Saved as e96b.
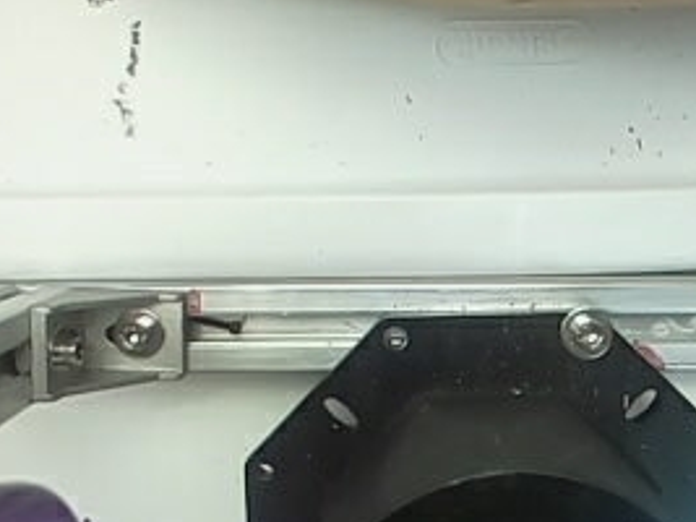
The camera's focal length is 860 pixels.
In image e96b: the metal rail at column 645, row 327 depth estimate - 29 centimeters
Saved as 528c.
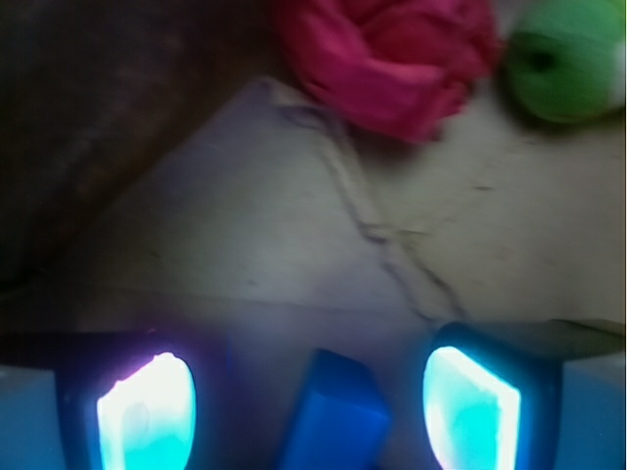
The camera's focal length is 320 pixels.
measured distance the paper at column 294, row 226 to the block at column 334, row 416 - 6 centimeters
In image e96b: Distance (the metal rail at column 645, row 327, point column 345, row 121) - 12 centimeters
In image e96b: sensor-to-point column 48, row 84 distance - 29 centimeters
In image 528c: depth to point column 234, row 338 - 11 centimeters
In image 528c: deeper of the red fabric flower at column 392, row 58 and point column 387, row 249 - point column 387, row 249
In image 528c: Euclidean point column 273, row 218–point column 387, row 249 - 4 centimeters
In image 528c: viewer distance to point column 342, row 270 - 10 centimeters
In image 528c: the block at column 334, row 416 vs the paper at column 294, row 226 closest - the block
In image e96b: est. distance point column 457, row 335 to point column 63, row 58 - 16 centimeters
